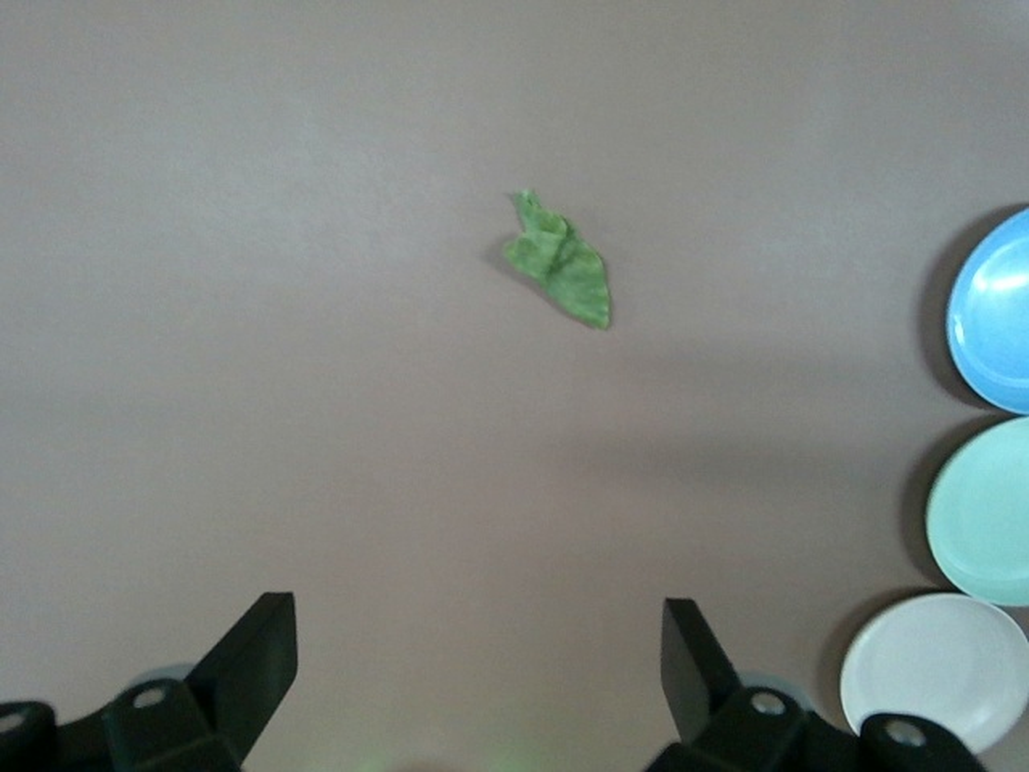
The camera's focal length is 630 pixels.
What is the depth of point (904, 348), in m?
0.60
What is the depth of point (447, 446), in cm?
61.6
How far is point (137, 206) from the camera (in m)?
0.57
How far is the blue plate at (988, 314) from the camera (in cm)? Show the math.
True size ≈ 15.3 cm
Edges: (988, 237), (988, 399)
Size in the image = 399 − 237 = 162 px
Depth = focal length × true size ÷ size in the image = 630 × 15.3 ÷ 162 = 59.5 cm
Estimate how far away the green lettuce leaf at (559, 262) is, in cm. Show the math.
True size ≈ 5.8 cm
Edges: (540, 285), (581, 238)
Size in the image = √((581 − 540)² + (285 − 238)²) = 62 px
Depth = focal length × true size ÷ size in the image = 630 × 5.8 ÷ 62 = 58.9 cm
